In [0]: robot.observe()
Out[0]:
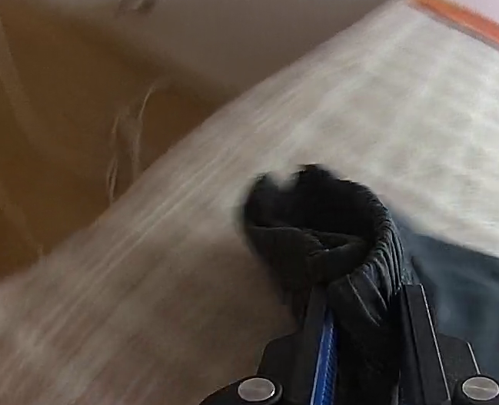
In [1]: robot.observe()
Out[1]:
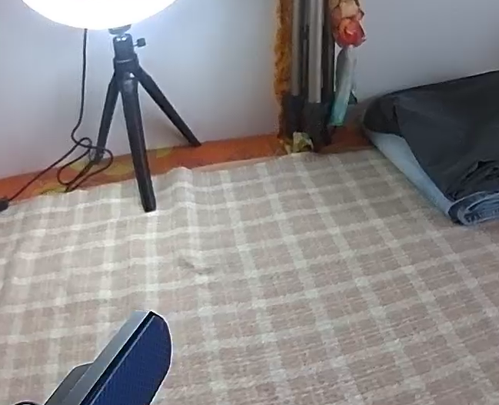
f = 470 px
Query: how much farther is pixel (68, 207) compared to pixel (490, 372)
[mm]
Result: 241
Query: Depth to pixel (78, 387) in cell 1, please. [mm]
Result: 84
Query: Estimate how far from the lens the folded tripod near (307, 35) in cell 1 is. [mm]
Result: 550
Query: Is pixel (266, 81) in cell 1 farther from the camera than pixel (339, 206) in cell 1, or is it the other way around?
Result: pixel (266, 81) in cell 1
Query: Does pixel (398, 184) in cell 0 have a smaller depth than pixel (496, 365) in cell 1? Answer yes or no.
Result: Yes.
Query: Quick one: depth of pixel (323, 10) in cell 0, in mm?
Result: 659
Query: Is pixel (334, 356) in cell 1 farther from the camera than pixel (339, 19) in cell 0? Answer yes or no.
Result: No.
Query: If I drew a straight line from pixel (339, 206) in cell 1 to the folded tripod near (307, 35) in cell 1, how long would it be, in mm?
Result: 213
